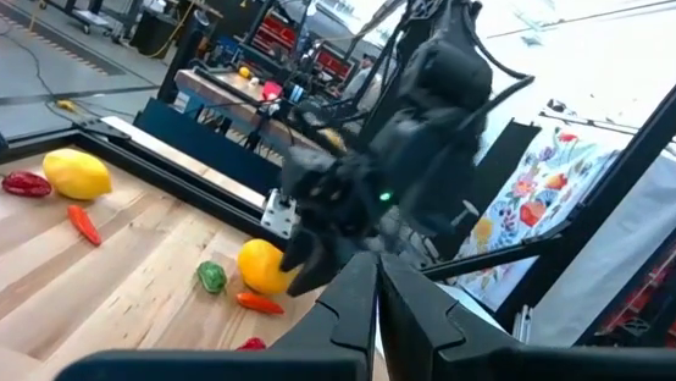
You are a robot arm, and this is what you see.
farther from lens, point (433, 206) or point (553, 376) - Point (433, 206).
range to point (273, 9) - 400.2 centimeters.
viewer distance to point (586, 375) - 3.4 centimeters.
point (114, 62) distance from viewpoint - 446.2 centimeters.
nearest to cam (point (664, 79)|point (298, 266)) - Point (298, 266).
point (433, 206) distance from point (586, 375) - 27.7 centimeters.
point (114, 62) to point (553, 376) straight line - 529.4 centimeters.
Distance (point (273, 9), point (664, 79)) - 354.0 centimeters.
